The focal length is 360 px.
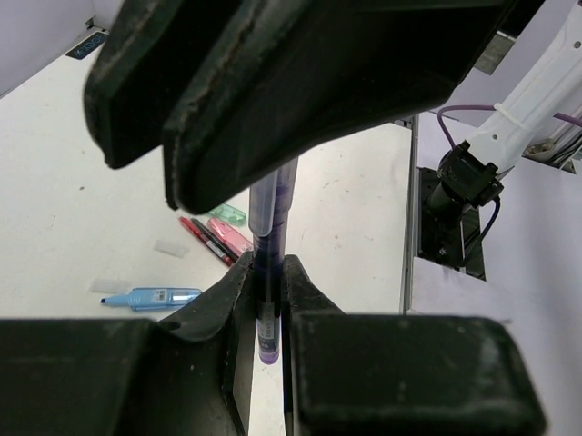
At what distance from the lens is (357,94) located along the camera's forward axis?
0.279ft

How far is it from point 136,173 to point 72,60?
0.32 meters

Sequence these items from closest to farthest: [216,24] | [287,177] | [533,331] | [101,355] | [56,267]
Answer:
[101,355] < [216,24] < [287,177] < [56,267] < [533,331]

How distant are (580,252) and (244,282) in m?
0.75

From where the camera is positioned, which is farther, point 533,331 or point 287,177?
point 533,331

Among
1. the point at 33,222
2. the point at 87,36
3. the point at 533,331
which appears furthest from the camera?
the point at 87,36

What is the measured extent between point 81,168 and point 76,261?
16.0 centimetres

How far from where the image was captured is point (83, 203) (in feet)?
1.62

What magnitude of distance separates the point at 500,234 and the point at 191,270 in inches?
20.49

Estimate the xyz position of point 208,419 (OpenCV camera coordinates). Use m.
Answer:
(-0.014, 0.038, 0.068)

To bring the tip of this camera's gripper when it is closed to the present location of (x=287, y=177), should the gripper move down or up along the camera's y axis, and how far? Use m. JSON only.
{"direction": "up", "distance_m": 0.029}

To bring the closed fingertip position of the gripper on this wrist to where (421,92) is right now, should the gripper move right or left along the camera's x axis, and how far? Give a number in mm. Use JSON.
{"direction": "right", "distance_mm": 40}

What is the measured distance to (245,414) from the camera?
0.10 m

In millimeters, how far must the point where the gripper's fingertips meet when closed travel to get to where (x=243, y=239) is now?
353

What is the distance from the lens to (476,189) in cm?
49.2

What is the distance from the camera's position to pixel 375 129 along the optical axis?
71.8cm

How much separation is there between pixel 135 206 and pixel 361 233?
0.34m

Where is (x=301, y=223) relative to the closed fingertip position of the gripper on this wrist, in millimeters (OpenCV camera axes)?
(32, -13, 395)

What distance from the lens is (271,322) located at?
0.467ft

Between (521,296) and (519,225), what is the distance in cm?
15.3

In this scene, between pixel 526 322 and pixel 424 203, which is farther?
pixel 424 203

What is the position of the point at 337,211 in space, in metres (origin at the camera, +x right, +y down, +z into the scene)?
(0.086, -0.016, 0.573)

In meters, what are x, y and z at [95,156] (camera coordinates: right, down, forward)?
(-0.292, -0.100, 0.547)

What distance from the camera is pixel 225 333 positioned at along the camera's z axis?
0.07 metres

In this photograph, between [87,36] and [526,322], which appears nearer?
[526,322]

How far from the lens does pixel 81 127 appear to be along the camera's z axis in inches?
22.77

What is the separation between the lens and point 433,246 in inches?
22.02
